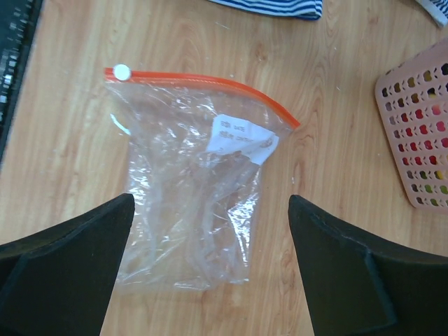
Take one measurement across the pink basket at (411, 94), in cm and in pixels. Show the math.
Physical size: about 22.1 cm
Edges: (411, 59), (411, 203)
Size in the image = 203 - 59 = 144 px
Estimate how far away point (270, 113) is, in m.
0.387
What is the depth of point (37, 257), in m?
0.072
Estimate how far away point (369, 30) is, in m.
0.448
